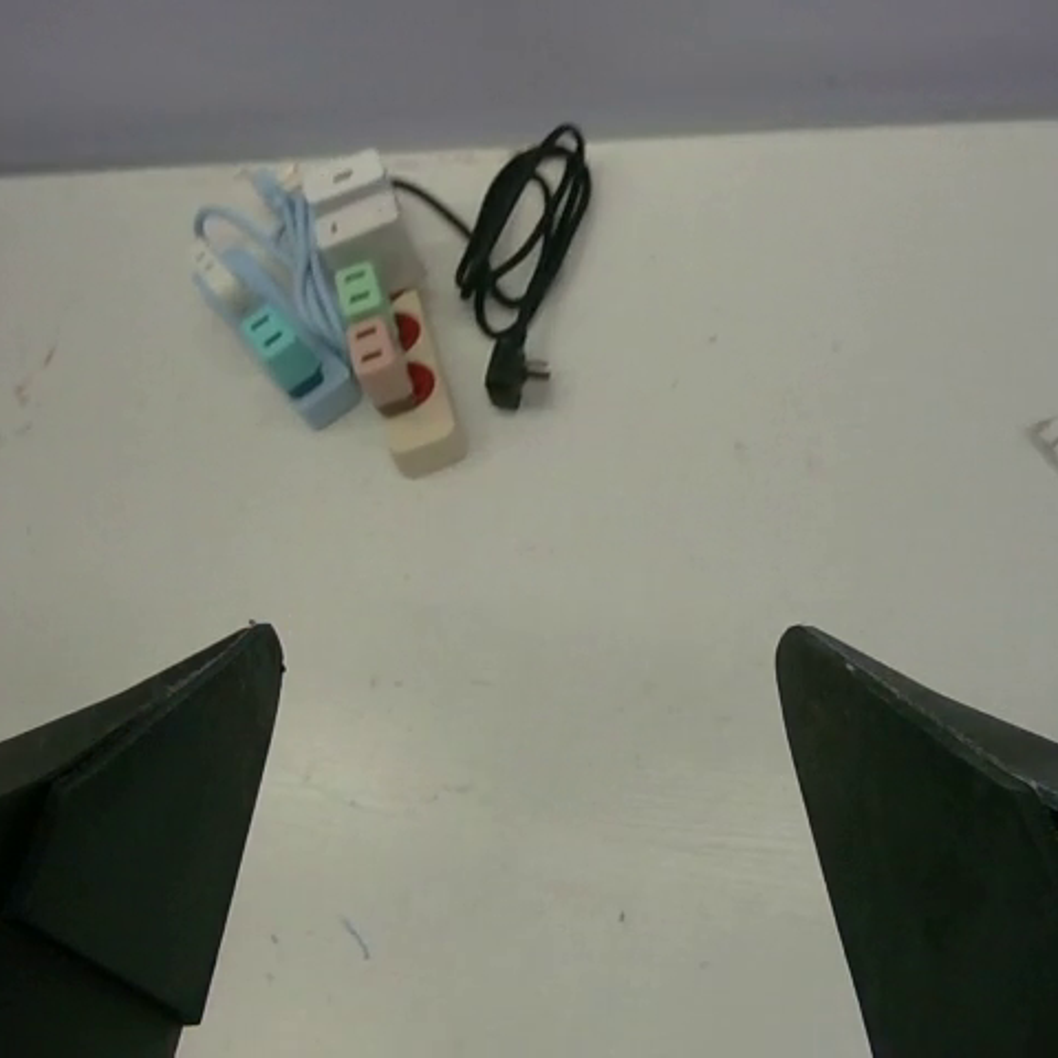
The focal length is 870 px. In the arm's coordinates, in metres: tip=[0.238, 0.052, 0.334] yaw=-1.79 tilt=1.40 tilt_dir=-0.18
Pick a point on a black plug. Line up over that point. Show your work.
Black plug: pixel (510, 369)
Where the gripper would land: (660, 895)
Error right in the picture: about -0.069 m
Error up in the picture: about 0.299 m
Picture right, in the arm's axes = (cos(yaw), sin(yaw)) = (cos(-1.79), sin(-1.79)) = (-0.217, -0.976)
Picture up, in the arm's axes = (-sin(yaw), cos(yaw)) = (0.976, -0.217)
Move = error right * picture right + error up * picture up = -0.069 * (-0.217, -0.976) + 0.299 * (0.976, -0.217) = (0.307, 0.002) m
Target = tip + move = (0.238, 0.052) + (0.307, 0.002) = (0.545, 0.054) m
Length of the move = sqrt(0.307^2 + 0.002^2) = 0.307 m
Lined up to begin with (within 0.02 m)? 0.307 >= 0.02, so no
